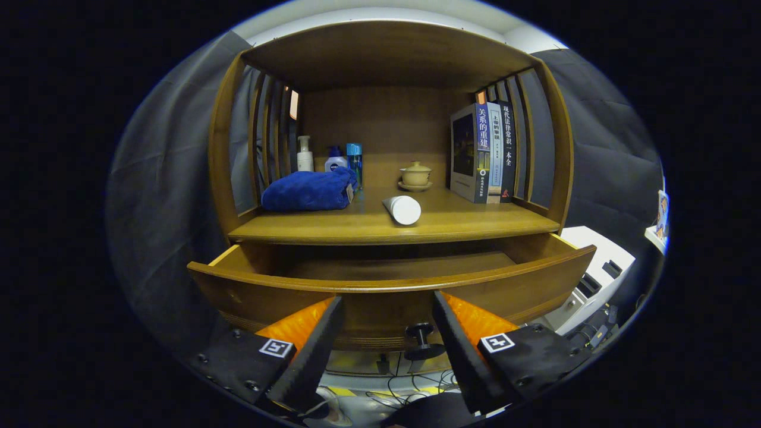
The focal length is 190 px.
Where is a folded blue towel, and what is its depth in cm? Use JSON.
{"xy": [308, 190], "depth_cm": 32.1}
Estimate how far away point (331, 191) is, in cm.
32.0
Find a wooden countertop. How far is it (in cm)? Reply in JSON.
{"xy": [464, 223], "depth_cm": 26.6}
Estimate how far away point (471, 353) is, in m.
0.060
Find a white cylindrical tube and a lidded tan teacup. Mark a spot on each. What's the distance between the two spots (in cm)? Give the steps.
White cylindrical tube: pixel (403, 209), depth ≈ 24.7 cm
Lidded tan teacup: pixel (415, 174), depth ≈ 46.4 cm
Difference across the image ≈ 12.7 cm
Depth difference = 46.4 - 24.7 = 21.7 cm
Distance = sqrt(difference across the image^2 + depth difference^2) = sqrt(12.7^2 + 21.7^2) = 25.1 cm
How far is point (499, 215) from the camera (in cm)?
29.6
